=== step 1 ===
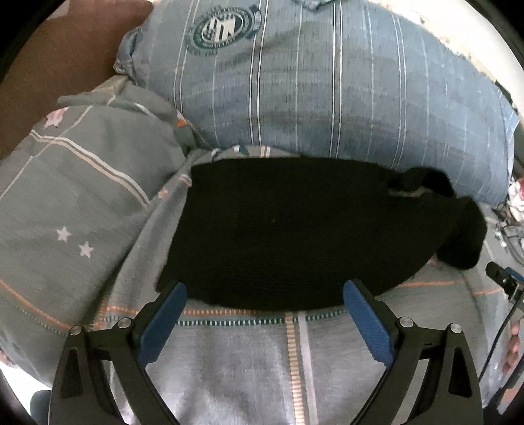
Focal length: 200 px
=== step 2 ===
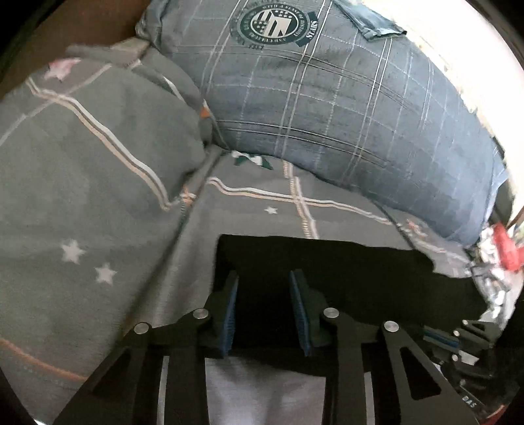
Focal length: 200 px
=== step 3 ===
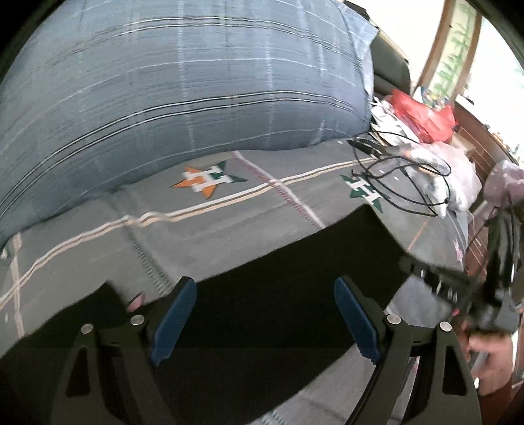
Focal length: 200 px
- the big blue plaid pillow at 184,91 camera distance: 270 millimeters
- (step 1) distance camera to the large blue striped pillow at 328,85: 311 millimeters
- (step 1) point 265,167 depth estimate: 281 millimeters
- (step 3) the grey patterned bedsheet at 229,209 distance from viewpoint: 277 millimeters
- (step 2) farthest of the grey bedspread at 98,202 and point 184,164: Point 184,164
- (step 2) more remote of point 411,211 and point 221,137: Point 411,211
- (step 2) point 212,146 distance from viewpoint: 346 millimeters
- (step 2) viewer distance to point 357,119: 332 millimeters
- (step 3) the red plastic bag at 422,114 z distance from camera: 517 millimeters
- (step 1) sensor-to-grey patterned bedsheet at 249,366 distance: 130 millimeters
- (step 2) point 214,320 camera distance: 76 millimeters
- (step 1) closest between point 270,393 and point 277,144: Point 270,393
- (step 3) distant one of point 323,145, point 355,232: Point 323,145
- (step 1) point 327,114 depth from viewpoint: 339 millimeters
